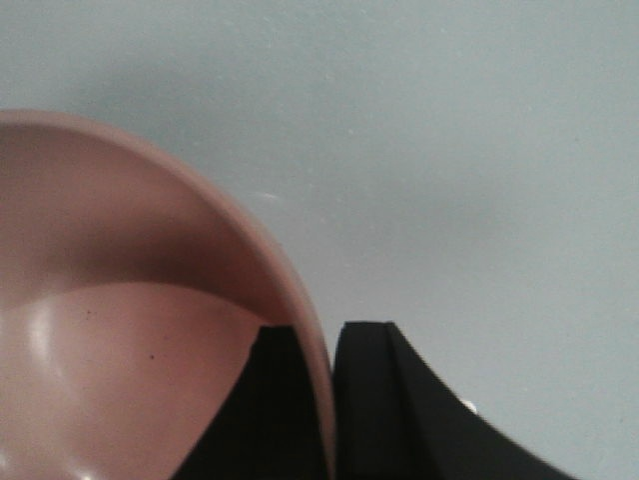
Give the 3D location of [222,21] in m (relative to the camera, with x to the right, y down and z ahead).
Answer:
(-0.041, -0.089, 0.214)

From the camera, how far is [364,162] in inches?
8.07

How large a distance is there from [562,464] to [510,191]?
0.110m

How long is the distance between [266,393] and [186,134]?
14.7 centimetres

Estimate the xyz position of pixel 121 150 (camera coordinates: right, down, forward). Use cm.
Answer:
(-8.4, -3.3, 21.3)

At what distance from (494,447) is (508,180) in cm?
14.7

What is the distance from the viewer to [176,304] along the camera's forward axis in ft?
0.528

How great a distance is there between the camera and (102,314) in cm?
16.0

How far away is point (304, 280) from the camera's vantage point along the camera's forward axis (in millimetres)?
205

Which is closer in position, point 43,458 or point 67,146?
point 67,146

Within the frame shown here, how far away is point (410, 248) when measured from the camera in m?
0.202

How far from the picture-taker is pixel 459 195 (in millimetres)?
202

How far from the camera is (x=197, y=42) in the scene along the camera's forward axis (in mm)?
215

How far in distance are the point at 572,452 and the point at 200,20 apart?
0.235 metres

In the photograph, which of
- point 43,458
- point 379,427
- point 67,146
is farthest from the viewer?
point 43,458

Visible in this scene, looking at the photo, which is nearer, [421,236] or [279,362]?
[279,362]

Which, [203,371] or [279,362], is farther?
[203,371]

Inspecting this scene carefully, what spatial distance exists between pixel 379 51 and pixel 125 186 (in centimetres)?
12.2

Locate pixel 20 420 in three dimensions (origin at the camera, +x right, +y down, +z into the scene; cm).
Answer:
(-8.9, 5.8, 14.9)

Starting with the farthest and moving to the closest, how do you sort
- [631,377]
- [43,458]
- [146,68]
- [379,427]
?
[146,68] > [631,377] > [43,458] > [379,427]

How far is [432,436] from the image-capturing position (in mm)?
76

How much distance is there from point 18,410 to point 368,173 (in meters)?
0.147

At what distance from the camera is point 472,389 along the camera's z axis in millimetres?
199
